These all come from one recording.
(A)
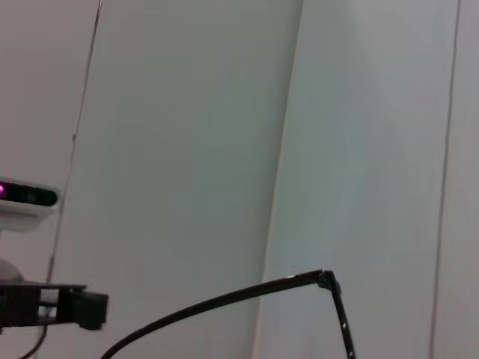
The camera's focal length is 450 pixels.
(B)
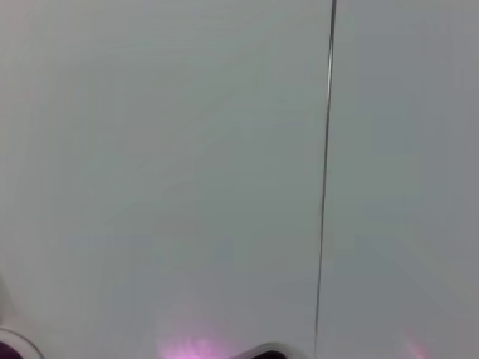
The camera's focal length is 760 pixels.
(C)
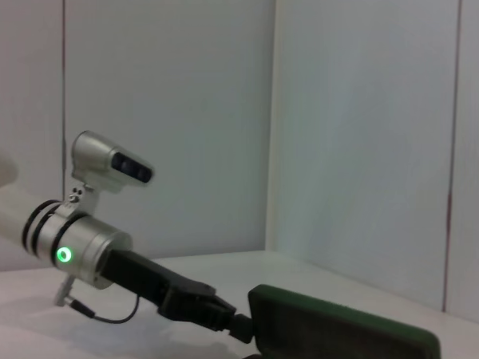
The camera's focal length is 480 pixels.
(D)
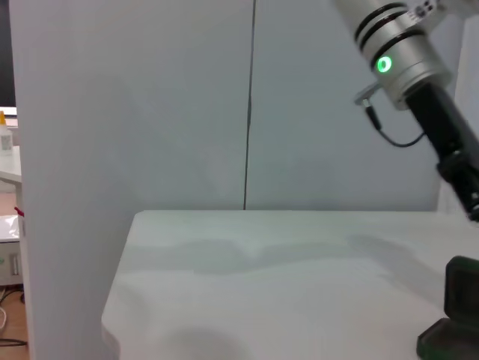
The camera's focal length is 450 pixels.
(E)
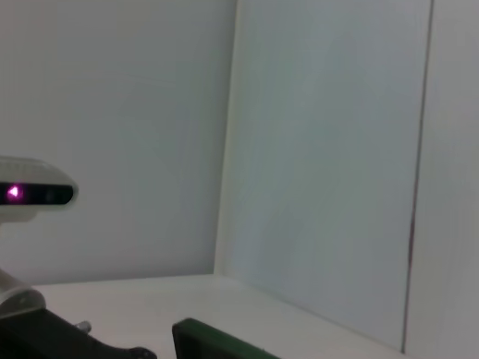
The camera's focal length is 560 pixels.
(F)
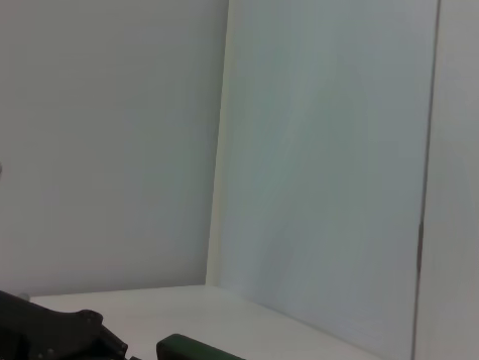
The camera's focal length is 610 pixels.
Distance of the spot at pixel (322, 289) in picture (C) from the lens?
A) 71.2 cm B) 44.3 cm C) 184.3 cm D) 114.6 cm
A

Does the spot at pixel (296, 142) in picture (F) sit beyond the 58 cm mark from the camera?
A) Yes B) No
A

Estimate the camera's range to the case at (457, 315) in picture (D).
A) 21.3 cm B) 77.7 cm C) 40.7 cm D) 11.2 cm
C

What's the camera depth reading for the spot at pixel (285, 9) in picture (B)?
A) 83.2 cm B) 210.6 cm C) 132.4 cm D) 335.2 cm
A

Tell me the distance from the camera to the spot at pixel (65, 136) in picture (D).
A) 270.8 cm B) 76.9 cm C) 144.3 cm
B

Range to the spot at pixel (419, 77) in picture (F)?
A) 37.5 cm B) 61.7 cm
B

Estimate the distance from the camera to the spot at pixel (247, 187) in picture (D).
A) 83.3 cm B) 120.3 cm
A

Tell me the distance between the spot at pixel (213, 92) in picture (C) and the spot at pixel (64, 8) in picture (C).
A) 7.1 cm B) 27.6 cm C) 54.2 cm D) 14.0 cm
B

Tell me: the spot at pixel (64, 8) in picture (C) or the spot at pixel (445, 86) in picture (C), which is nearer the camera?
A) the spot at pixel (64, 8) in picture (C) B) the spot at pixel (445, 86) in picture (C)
B

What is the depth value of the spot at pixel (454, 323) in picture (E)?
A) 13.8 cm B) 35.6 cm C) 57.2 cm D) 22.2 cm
C

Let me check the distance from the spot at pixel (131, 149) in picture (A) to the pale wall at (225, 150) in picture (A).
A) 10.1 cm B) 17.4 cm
B

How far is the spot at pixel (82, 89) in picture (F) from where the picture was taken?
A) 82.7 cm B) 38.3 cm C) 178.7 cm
A

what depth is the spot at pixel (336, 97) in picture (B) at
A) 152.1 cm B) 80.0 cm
B

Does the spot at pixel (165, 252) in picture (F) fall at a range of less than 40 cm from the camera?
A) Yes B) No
B

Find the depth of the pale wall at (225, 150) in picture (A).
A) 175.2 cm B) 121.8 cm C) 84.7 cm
C

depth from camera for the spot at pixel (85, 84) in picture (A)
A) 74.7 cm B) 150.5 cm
A

